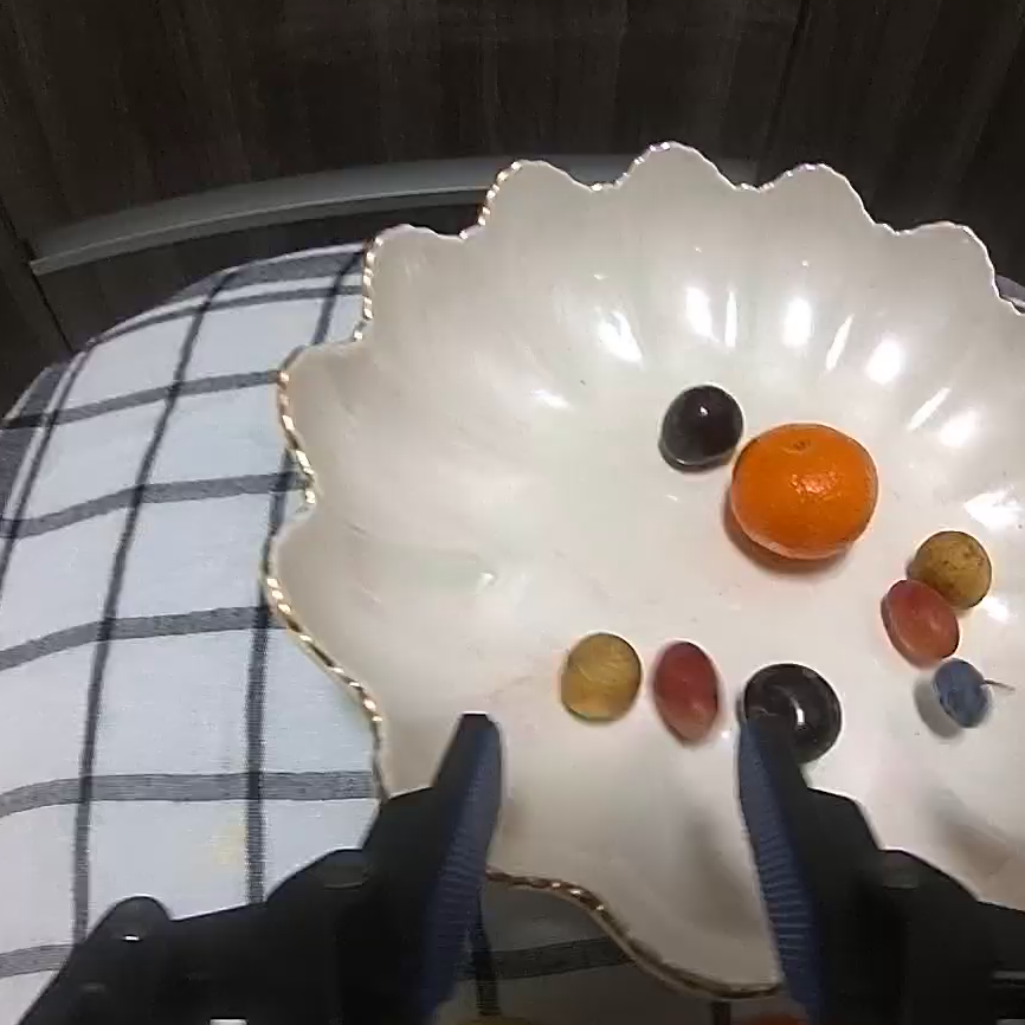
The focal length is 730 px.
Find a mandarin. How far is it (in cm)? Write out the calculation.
Position in the image: (801, 496)
Edges: (737, 458), (866, 522)
Span in pixels = sqrt((866 - 737)^2 + (522 - 458)^2) = 144 px
Real span: about 4.5 cm
Distance = focal length * real span / span in pixels = 730 * 4.5 / 144 = 22.8 cm
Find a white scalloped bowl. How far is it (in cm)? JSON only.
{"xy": [498, 507], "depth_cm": 23.4}
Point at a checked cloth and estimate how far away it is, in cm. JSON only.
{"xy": [110, 726], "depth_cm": 18.3}
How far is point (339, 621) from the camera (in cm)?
15.8
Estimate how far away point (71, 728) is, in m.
0.180
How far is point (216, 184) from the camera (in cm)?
41.2
